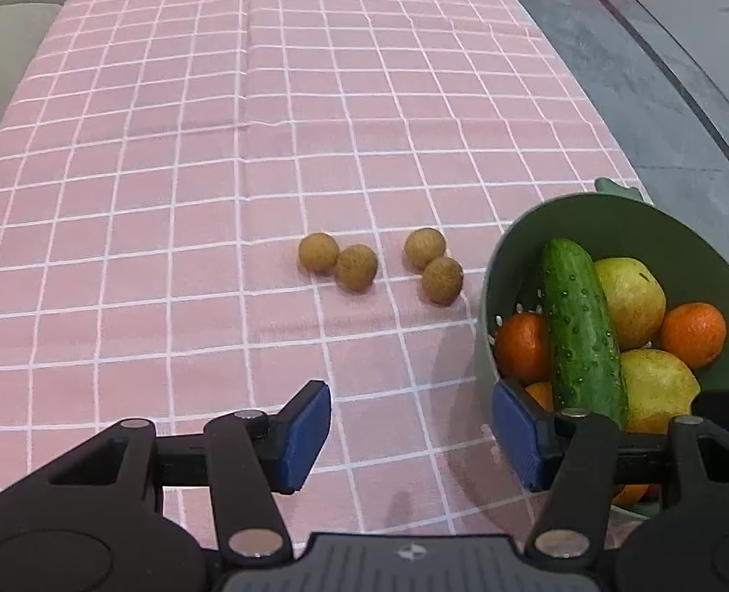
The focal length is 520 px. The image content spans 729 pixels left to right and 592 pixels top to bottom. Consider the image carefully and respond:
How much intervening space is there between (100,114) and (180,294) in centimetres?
20.9

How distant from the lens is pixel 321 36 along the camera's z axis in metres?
0.480

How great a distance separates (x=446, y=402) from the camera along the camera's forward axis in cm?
29.8

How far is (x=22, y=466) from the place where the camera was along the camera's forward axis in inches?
9.68

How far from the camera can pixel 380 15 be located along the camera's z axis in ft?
1.688

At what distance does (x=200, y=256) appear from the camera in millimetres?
333

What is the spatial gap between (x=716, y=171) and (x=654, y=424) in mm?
1191

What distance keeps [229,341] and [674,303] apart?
0.286 metres

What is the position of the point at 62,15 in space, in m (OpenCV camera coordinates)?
(-0.373, -0.326, 0.483)

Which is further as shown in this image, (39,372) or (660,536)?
(39,372)

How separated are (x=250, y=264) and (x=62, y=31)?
1.339 feet

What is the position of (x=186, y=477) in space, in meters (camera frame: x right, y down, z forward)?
(-0.036, 0.036, 0.096)

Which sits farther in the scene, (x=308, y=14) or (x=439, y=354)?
(x=308, y=14)

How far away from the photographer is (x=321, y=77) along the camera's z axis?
44.4cm

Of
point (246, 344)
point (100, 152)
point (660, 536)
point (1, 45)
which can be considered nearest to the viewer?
point (660, 536)

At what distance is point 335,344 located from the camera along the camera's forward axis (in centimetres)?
31.1

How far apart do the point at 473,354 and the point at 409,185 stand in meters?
0.141

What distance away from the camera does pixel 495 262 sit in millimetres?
255

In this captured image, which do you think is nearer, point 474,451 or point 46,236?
point 474,451

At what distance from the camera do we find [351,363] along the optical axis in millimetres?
306

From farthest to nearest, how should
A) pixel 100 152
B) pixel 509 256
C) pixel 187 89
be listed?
pixel 187 89
pixel 100 152
pixel 509 256

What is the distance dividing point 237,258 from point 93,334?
10.8 cm

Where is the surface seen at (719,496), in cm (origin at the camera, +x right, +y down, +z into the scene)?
(5.2, 3.1, 6.0)
